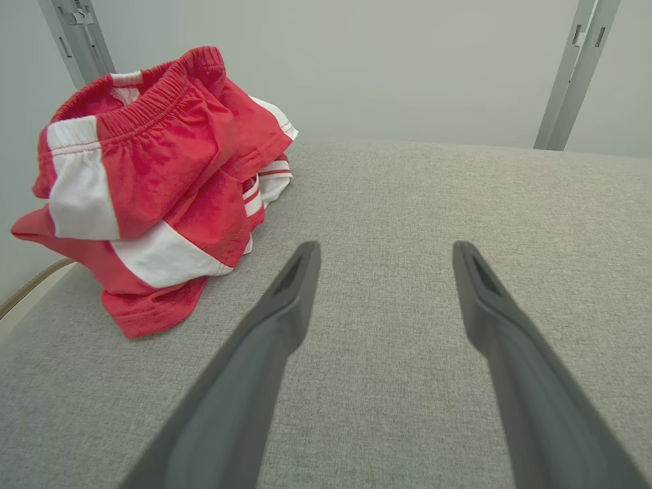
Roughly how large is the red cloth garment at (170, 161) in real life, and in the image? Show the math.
Actual size ~ 18.1 cm
Edges: (78, 261), (239, 88)
Apparent size = sqrt((239 - 78)**2 + (261 - 88)**2) = 236 px
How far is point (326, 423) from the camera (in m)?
0.185
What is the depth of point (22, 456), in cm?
16.9
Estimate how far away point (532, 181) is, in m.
0.377
